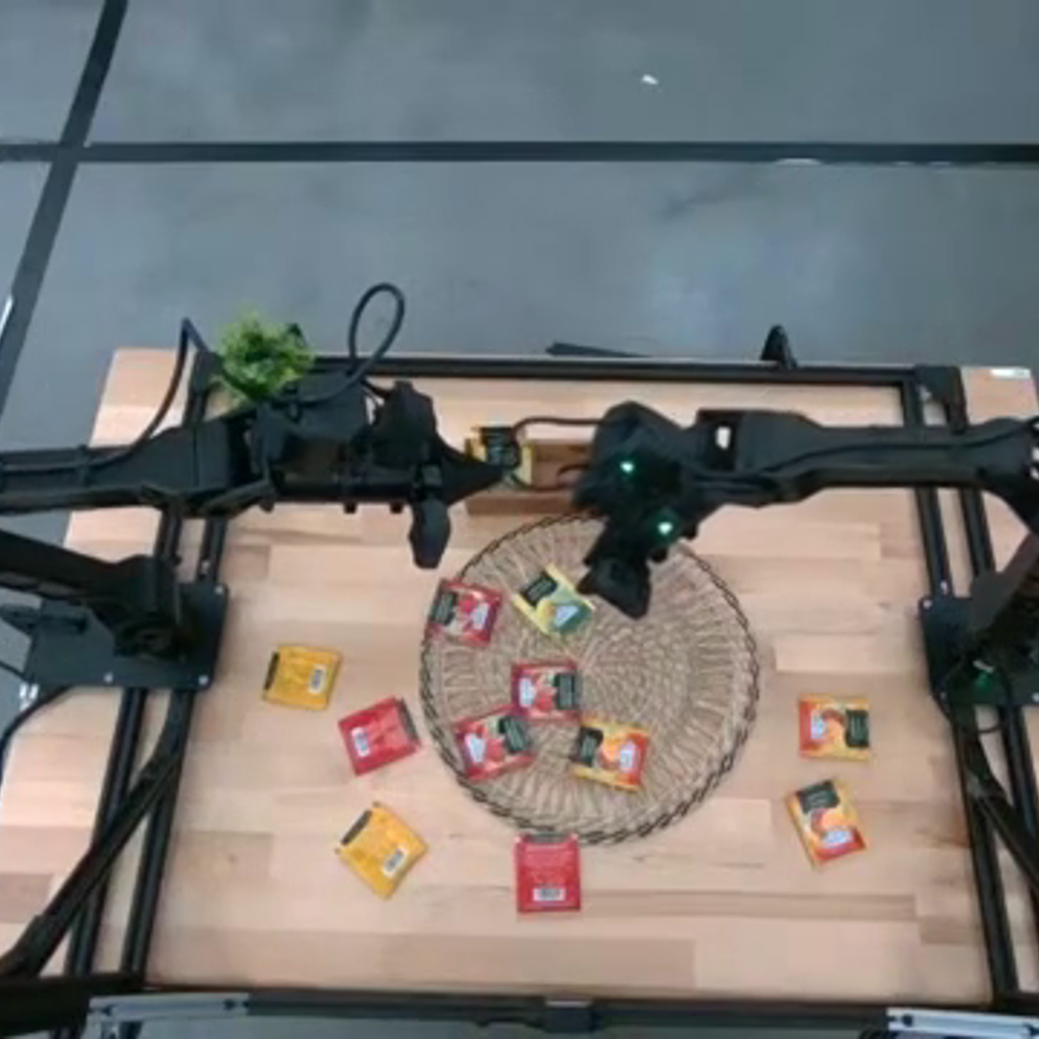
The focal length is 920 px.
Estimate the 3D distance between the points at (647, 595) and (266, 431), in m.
0.356
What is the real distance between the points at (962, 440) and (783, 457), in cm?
13.2
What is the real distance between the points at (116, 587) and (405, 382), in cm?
36.6
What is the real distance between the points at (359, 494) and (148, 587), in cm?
27.7
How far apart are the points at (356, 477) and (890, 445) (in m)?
0.431
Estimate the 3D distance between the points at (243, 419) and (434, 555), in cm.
19.1
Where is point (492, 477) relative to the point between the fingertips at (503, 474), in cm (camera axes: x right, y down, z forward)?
-1.0, 0.3, -1.5
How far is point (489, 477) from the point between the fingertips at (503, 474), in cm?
2.1
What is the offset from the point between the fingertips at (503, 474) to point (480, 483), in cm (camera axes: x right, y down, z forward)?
-2.0, 0.9, -1.8
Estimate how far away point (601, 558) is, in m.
0.835
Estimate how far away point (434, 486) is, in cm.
78.9
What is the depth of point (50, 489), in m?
0.688
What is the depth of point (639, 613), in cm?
82.8
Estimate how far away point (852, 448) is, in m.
0.724
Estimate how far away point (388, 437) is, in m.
0.759
